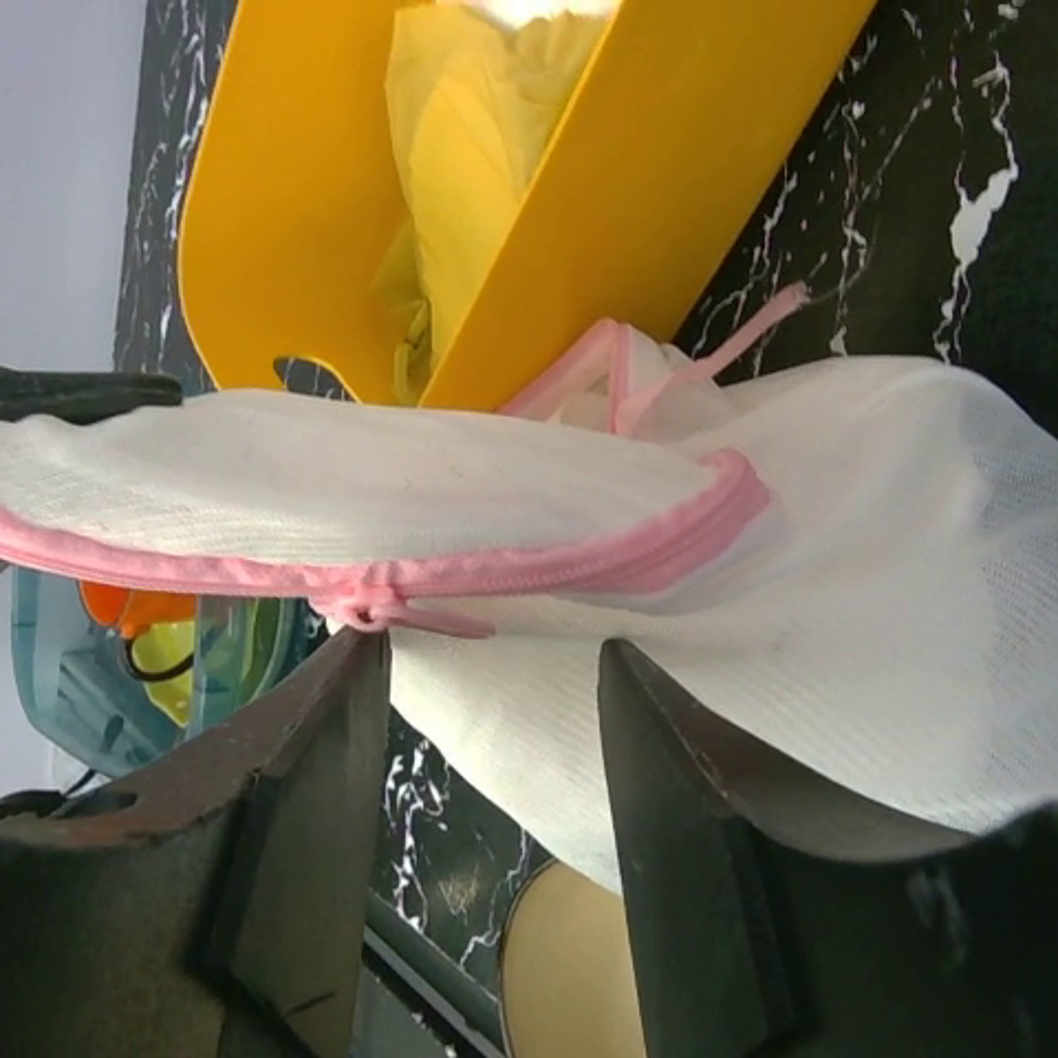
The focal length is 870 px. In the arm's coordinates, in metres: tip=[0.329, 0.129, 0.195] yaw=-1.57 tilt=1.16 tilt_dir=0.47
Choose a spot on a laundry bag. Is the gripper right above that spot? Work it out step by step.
Laundry bag: pixel (838, 574)
Spot straight below the gripper: (580, 645)
Error right in the image ≈ 0.028 m
Error up in the image ≈ 0.014 m
Image right, in the arm's axes = (cos(yaw), sin(yaw)) = (cos(-1.57), sin(-1.57)) = (0.001, -1.000)
Image up, in the arm's axes = (-sin(yaw), cos(yaw)) = (1.000, 0.001)
Move = error right · image right + error up · image up = 0.028 · (0.001, -1.000) + 0.014 · (1.000, 0.001) = (0.014, -0.028) m
Target = tip + move = (0.329, 0.129) + (0.014, -0.028) = (0.343, 0.101) m
Length of the move = √(0.014² + (-0.028)²) = 0.031 m
Lined up (within 0.02 m)? 0.031 ≥ 0.02, so no
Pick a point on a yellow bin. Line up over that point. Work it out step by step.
Yellow bin: pixel (662, 155)
Spot straight below the gripper: (580, 645)
Error right in the image ≈ -0.029 m, ignoring height (the point only appears right of the landing spot because of the viewpoint)
Error up in the image ≈ 0.138 m
Image right, in the arm's axes = (cos(yaw), sin(yaw)) = (cos(-1.57), sin(-1.57)) = (0.001, -1.000)
Image up, in the arm's axes = (-sin(yaw), cos(yaw)) = (1.000, 0.001)
Move = error right · image right + error up · image up = -0.029 · (0.001, -1.000) + 0.138 · (1.000, 0.001) = (0.138, 0.029) m
Target = tip + move = (0.329, 0.129) + (0.138, 0.029) = (0.467, 0.158) m
Length of the move = √(0.138² + 0.029²) = 0.141 m
Already lined up (within 0.02 m)? 0.141 ≥ 0.02, so no
